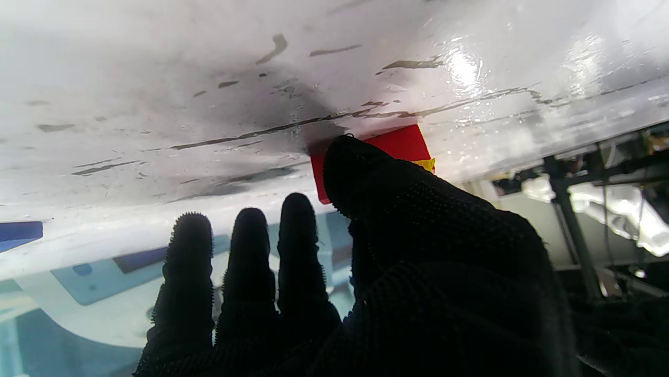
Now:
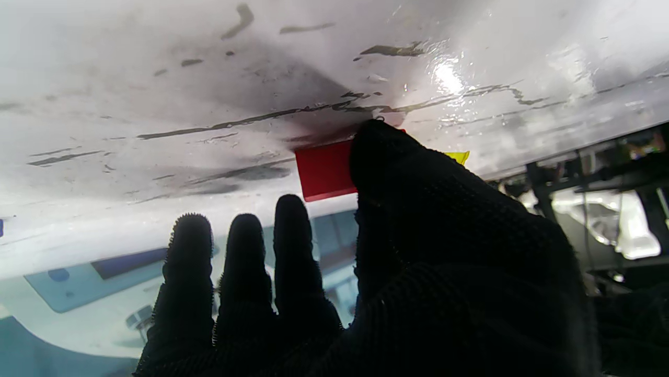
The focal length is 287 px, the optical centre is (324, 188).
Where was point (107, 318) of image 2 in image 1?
[129, 311]
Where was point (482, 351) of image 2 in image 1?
on the gripper
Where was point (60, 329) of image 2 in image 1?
[85, 321]
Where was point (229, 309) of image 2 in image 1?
on the gripper
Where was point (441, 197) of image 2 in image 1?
on the gripper
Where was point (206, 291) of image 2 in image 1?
on the gripper
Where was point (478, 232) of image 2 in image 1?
on the gripper
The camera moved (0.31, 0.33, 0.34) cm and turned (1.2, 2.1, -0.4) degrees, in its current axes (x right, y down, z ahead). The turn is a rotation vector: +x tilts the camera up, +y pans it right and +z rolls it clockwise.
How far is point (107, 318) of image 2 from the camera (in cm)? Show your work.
Match in image 1: (129, 311)
Lens distortion: small
Corrected for the turn = (129, 311) rotated by (-1.2, -2.1, 0.4) degrees = (110, 320)
Shift in x = 110 - 107 = 3 px, too small to triangulate
Estimated depth: about 46.7 cm
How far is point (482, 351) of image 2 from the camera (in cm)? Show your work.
Match in image 1: it moves with the camera, so can't triangulate
Estimated depth: about 4.5 cm
